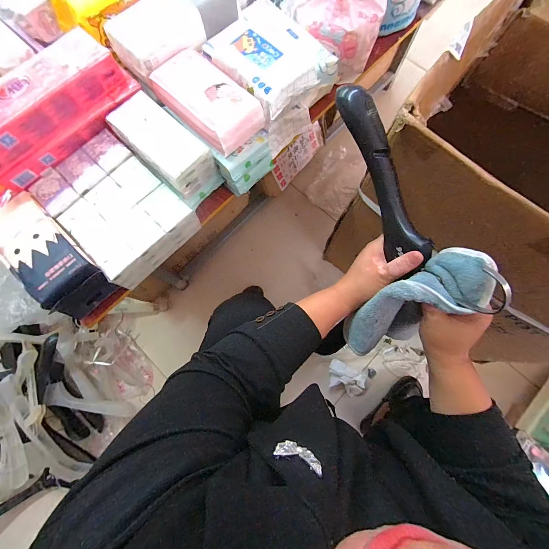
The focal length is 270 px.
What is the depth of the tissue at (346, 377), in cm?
84.4
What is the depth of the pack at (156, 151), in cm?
43.7
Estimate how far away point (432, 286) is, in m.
0.326
